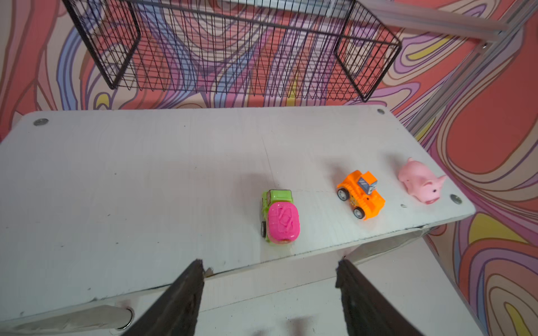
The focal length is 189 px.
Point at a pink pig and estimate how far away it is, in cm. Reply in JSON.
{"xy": [422, 184], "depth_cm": 20.7}
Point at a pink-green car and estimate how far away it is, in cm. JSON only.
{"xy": [279, 216], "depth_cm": 14.7}
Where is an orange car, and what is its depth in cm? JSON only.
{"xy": [360, 194], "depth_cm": 18.7}
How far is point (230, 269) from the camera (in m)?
0.149
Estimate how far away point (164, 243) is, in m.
0.154
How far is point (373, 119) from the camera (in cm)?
30.7
